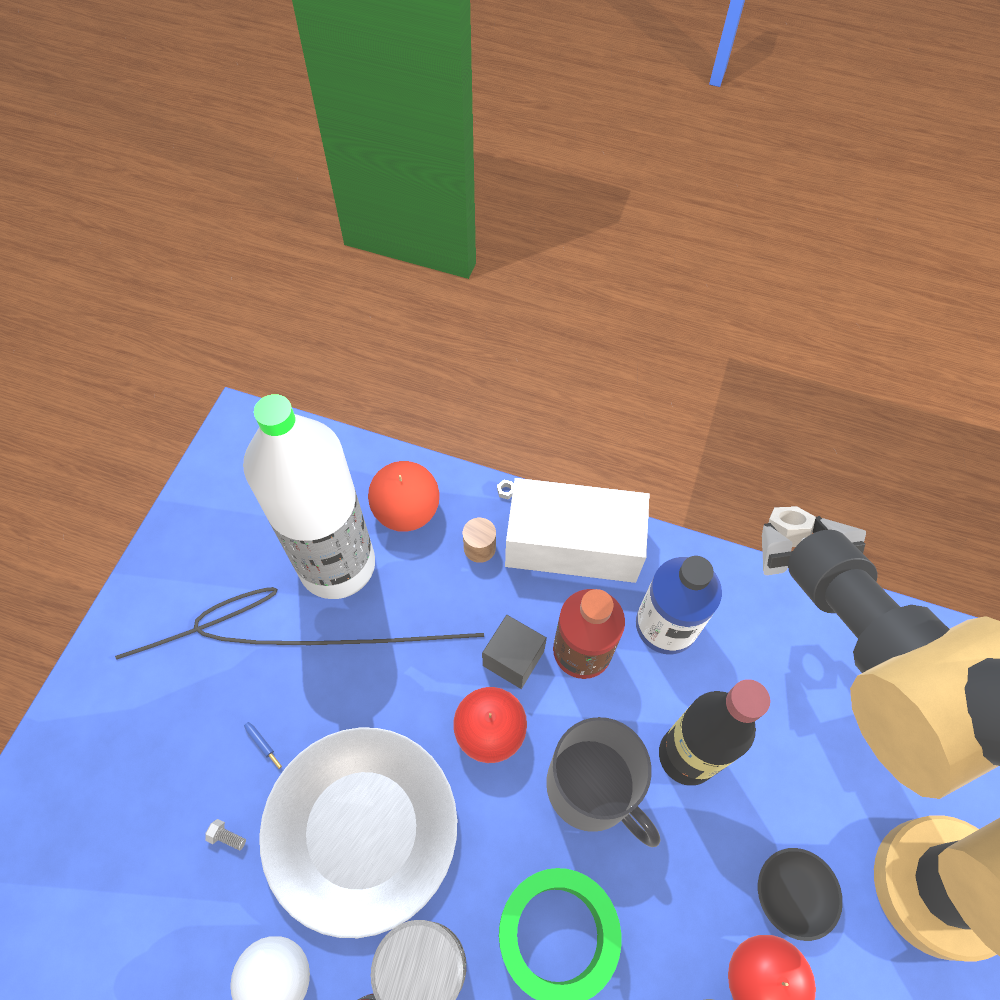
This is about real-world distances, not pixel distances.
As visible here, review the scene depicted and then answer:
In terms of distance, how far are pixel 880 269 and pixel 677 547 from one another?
1527mm

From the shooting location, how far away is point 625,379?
194.4cm

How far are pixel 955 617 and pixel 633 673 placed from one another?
1.208ft

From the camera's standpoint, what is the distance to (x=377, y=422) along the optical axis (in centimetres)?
188.2

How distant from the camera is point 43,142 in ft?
7.54

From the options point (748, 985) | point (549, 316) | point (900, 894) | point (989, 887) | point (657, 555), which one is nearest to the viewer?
point (989, 887)

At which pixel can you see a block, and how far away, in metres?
(513, 651), 0.846 metres

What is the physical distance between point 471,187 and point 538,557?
4.045ft

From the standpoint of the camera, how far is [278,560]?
943 millimetres

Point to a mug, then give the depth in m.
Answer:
(601, 778), 0.832 m

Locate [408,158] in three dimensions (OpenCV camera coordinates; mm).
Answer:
(-200, -745, 1806)

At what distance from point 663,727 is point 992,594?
119.2 cm

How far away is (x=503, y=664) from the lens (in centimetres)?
84.0

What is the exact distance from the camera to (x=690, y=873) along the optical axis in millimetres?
796

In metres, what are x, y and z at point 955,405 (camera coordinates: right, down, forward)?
(1.055, -0.219, 1.919)

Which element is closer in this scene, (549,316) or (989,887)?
(989,887)

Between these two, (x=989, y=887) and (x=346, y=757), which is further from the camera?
(x=346, y=757)

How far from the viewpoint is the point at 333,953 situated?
762 mm

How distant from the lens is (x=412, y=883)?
0.78 metres
